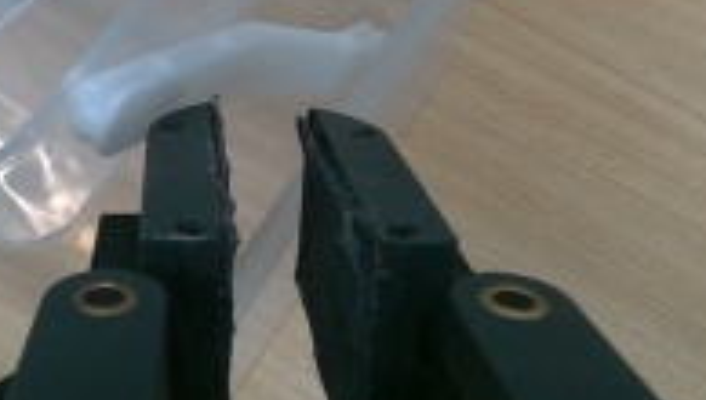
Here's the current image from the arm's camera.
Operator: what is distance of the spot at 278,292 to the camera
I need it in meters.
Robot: Around 0.208 meters.
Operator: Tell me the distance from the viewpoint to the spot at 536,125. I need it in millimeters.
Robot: The spot at 536,125 sits about 242 millimeters away.
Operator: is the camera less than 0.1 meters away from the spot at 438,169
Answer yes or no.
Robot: No
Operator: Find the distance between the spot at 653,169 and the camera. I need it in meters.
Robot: 0.240 meters from the camera.
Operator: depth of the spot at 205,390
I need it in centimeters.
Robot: I'd say 8.0 centimeters.
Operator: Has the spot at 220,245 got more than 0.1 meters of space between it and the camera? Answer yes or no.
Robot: No
